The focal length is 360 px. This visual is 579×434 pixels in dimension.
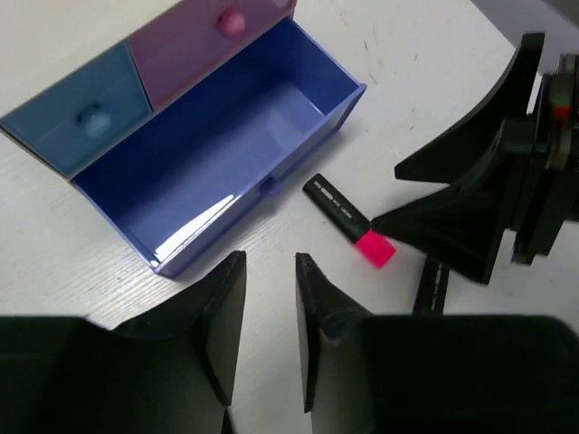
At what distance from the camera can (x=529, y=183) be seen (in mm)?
151

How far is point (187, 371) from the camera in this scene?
6.2 cm

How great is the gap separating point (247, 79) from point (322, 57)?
0.090 metres

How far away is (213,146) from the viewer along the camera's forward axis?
0.342m

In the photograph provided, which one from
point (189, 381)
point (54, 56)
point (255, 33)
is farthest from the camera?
point (255, 33)

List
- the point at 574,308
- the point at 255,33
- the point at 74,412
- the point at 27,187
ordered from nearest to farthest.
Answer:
the point at 74,412 → the point at 255,33 → the point at 27,187 → the point at 574,308

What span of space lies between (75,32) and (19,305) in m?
0.226

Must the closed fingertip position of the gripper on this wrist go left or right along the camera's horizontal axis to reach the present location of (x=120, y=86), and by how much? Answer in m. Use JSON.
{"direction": "left", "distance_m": 0.091}

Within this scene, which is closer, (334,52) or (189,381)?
(189,381)

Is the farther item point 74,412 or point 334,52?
point 334,52

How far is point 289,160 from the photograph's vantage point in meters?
0.302

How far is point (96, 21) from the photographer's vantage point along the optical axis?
0.601 feet

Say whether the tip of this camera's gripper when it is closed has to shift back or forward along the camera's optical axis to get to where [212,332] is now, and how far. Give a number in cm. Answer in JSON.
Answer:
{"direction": "back", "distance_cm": 6.8}

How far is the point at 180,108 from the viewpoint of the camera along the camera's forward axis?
1.133 ft

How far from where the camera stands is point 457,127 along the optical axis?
231 mm

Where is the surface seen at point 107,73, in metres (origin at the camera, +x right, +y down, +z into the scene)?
(-0.097, -0.081, 0.194)

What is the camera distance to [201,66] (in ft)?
0.853

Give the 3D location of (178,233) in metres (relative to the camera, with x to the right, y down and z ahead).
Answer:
(-0.093, 0.012, 0.319)

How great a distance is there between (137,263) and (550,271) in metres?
0.408

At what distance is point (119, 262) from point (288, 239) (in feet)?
0.491

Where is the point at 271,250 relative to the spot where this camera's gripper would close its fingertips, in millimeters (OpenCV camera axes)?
(-5, 10, 179)

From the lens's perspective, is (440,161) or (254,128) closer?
(440,161)

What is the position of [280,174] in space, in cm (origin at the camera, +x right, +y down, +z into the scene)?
(-0.2, -4.3, 33.5)

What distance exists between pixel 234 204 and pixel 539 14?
1.511 ft

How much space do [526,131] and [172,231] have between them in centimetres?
26.8

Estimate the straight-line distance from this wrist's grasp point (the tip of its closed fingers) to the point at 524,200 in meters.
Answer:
0.116

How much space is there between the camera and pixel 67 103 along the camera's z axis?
188 millimetres
